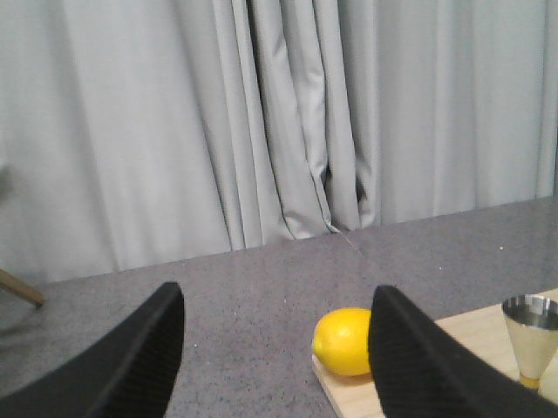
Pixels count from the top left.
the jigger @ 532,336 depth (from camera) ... 0.317m.
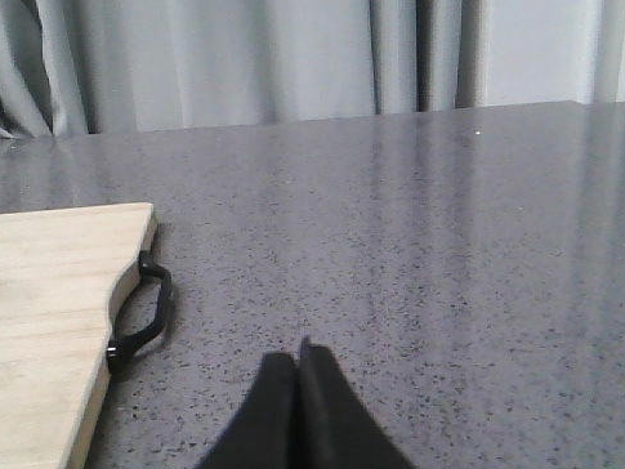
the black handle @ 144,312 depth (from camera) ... 0.340m.
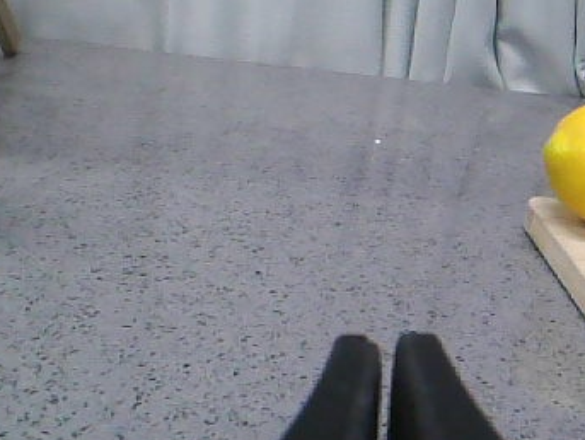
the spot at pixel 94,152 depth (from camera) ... 0.501m.
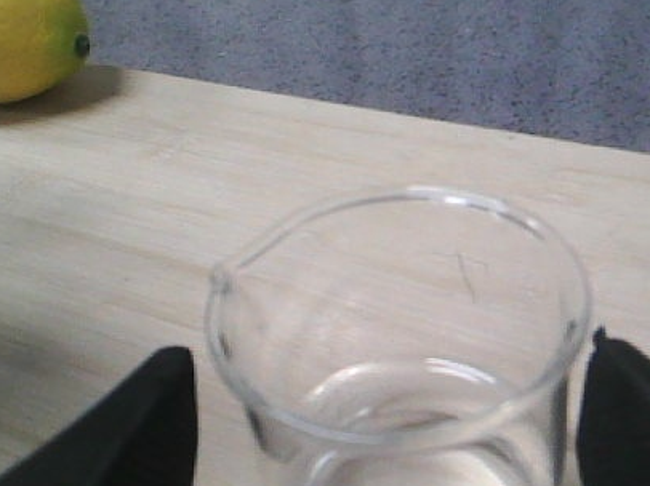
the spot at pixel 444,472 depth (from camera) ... 0.098m.
